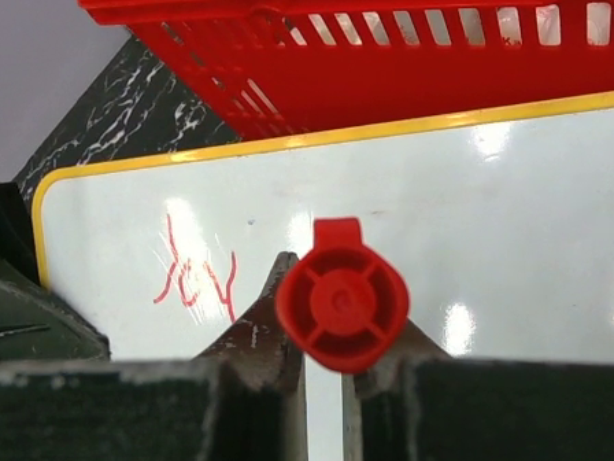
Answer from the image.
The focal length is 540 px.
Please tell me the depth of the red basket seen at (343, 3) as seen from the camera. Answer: approximately 22.6 centimeters
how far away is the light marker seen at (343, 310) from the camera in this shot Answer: approximately 6.5 centimeters
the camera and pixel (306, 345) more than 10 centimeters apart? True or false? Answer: false
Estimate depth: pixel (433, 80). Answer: approximately 26.1 centimeters
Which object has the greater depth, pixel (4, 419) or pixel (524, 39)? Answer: pixel (524, 39)
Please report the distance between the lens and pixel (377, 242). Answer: approximately 22.5 centimeters
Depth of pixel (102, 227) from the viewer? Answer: approximately 29.4 centimeters
